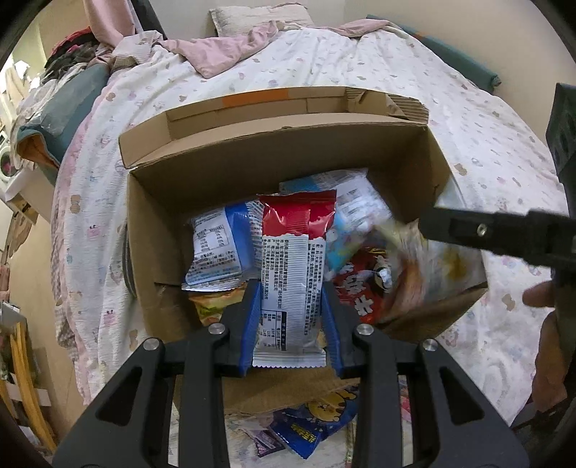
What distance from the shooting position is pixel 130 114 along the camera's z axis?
0.972 ft

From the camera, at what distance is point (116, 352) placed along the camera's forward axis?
0.172 meters

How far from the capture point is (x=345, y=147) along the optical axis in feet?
0.633

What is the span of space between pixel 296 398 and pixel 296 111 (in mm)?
351

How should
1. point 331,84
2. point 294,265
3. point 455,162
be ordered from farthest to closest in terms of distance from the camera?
point 331,84, point 455,162, point 294,265

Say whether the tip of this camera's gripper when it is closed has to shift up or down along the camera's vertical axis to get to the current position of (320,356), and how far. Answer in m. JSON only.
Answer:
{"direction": "down", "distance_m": 0.039}

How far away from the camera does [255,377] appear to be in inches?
6.10

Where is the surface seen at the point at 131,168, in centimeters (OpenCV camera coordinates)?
(-11.7, -4.7, 12.9)

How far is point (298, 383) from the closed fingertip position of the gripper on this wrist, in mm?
75

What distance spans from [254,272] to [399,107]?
0.249 meters

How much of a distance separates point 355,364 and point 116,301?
0.883 feet

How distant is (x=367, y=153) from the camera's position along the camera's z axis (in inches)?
8.45

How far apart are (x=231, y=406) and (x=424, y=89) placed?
79.4 cm

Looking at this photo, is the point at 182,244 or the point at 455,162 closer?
the point at 182,244

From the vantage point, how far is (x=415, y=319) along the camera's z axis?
159 mm

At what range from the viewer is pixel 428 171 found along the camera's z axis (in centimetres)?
20.1

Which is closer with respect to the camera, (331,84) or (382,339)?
(382,339)

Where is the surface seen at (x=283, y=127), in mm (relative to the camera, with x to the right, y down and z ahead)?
(-4, -76, 151)

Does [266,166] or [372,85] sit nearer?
[266,166]

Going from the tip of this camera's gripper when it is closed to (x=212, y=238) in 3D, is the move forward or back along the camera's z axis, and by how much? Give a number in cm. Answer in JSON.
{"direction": "forward", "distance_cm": 2.7}

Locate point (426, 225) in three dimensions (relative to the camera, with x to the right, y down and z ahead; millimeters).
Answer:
(78, -3, 109)

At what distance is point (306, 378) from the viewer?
13.6 centimetres

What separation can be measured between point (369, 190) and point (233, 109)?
0.741 feet

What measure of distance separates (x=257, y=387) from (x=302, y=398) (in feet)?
0.142

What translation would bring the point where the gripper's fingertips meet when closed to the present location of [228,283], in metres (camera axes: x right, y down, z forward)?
(-0.046, 0.005, 0.031)

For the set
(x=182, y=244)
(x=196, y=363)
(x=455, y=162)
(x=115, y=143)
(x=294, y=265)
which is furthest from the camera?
(x=455, y=162)

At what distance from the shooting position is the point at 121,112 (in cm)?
28.3
